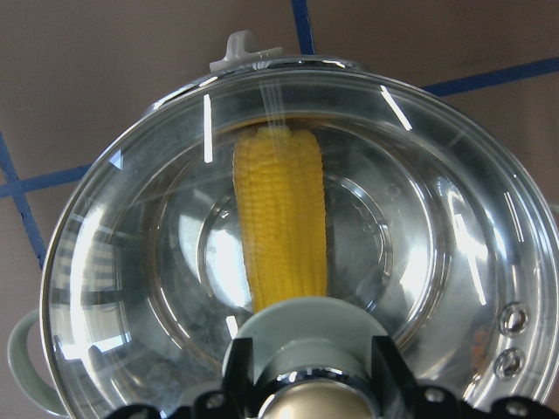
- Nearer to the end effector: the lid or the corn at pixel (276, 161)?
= corn
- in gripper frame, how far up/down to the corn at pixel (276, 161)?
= up 79 mm
